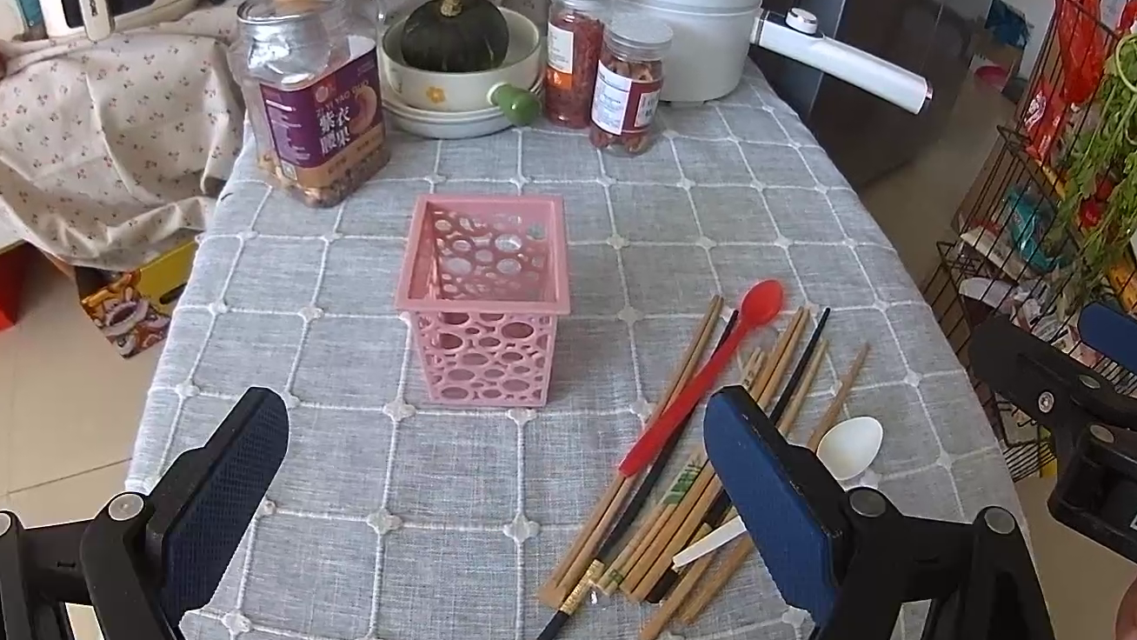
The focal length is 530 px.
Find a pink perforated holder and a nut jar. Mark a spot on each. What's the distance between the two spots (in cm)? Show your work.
Pink perforated holder: pixel (482, 277), depth ≈ 32.4 cm
Nut jar: pixel (304, 62), depth ≈ 34.9 cm
Offset across the image ≈ 19.8 cm
Depth offset = 34.9 − 32.4 = 2.5 cm
Total distance = √(offset across the image² + depth offset²) = √(19.8² + 2.5²) = 20.0 cm
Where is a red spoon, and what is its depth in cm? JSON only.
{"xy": [763, 301], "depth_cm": 35.2}
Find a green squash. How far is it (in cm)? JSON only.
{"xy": [449, 34], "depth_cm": 44.7}
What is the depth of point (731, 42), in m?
0.486
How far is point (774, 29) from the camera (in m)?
0.478
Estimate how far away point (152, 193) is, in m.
0.597
